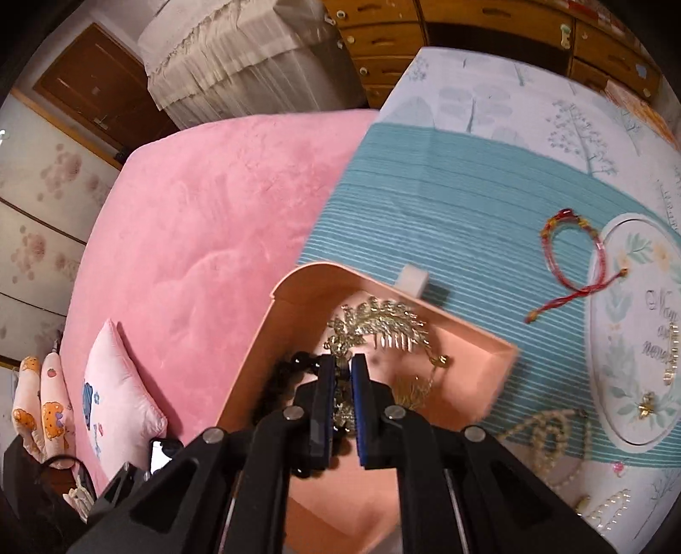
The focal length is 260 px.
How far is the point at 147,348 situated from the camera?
1.516 ft

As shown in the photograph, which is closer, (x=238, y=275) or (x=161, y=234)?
(x=238, y=275)

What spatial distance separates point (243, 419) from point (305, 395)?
113 mm

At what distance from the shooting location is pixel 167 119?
74.97 inches

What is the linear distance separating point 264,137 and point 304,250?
43.3 cm

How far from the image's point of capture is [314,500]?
15.2 centimetres

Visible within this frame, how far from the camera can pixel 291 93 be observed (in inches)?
36.87

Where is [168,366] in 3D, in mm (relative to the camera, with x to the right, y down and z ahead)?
(-345, 144, 421)

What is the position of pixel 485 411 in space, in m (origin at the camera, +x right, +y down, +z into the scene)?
(0.065, 0.053, 0.096)

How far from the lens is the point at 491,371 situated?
117mm

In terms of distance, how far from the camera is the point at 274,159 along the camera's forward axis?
44.7 centimetres

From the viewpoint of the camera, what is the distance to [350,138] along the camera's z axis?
397 mm

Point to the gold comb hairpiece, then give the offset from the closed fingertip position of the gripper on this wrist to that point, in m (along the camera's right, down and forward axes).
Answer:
(383,325), offset (0.025, -0.017, 0.031)

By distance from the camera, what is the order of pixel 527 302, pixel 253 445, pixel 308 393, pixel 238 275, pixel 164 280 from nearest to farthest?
pixel 253 445 → pixel 308 393 → pixel 527 302 → pixel 238 275 → pixel 164 280

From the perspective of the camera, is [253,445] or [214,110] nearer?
[253,445]

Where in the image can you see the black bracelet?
(281, 379)

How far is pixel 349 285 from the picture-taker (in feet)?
0.555

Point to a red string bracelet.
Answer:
[570, 264]

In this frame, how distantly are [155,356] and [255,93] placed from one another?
1258 mm

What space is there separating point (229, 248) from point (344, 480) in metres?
0.406
